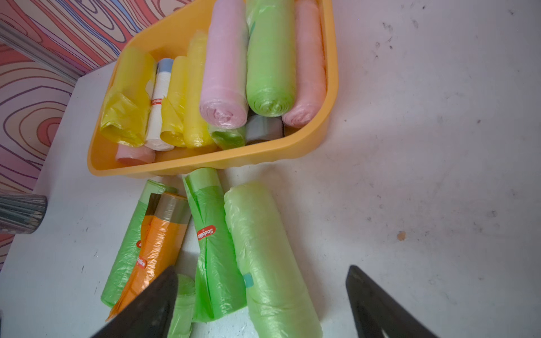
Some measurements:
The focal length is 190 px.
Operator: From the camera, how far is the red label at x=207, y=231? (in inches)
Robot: 8.0 inches
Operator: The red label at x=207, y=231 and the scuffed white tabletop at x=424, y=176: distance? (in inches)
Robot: 8.5 inches
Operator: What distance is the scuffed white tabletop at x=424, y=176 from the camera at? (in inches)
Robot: 6.8 inches
